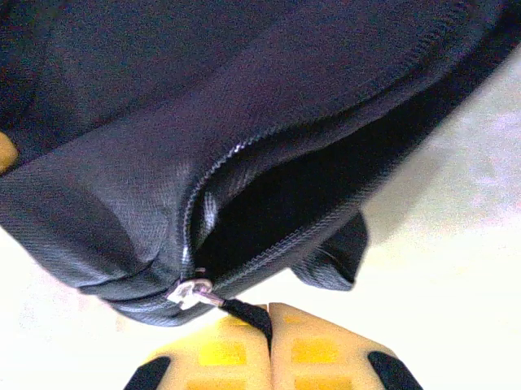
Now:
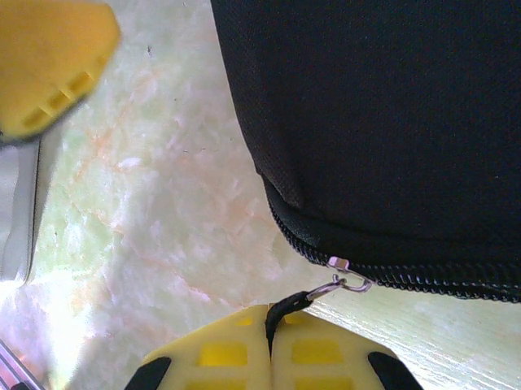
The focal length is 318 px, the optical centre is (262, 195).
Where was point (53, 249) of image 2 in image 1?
out of view
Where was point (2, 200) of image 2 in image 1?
out of view
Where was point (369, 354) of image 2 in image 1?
on the gripper
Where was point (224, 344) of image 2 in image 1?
moved
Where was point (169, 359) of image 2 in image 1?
on the gripper
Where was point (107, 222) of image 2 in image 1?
out of view
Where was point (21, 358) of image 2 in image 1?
out of view
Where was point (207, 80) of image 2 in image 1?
hidden
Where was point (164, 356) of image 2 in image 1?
on the gripper
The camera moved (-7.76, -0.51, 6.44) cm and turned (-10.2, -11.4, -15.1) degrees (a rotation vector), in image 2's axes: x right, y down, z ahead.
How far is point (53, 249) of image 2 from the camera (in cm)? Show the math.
Match in image 1: out of view, so can't triangulate
Estimated depth: about 33.4 cm
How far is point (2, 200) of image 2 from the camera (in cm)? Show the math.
Match in image 1: out of view, so can't triangulate
Estimated depth: about 31.2 cm
